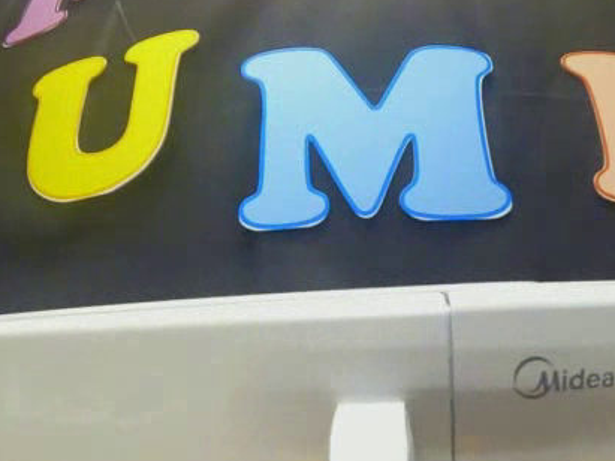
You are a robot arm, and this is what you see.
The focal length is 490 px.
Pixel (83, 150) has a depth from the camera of 71.9 centimetres.
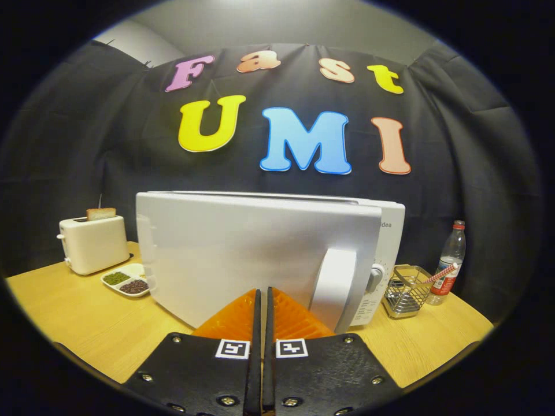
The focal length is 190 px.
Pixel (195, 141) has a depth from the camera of 70.9 centimetres.
